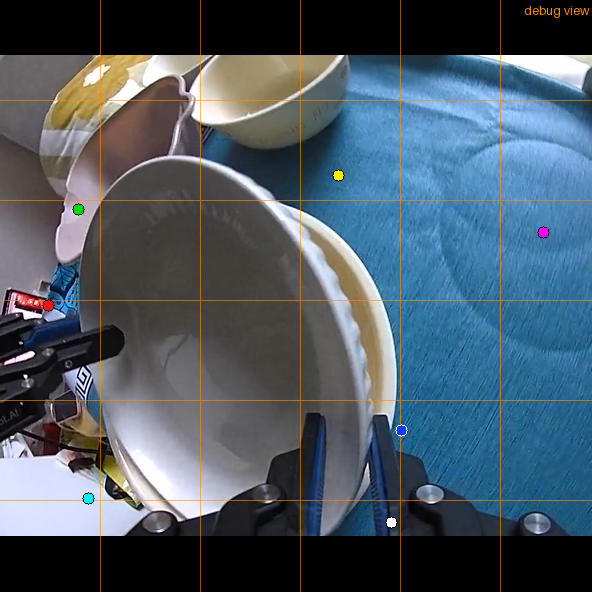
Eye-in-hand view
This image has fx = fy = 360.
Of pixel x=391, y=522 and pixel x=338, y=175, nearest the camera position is pixel x=391, y=522.
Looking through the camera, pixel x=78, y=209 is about 278 mm away.
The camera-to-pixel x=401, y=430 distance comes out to 165 mm.
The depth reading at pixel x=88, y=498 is 998 mm.
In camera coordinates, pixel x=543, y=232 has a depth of 159 mm.
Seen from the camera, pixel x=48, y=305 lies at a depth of 314 mm.
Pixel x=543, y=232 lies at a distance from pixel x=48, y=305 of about 434 mm.
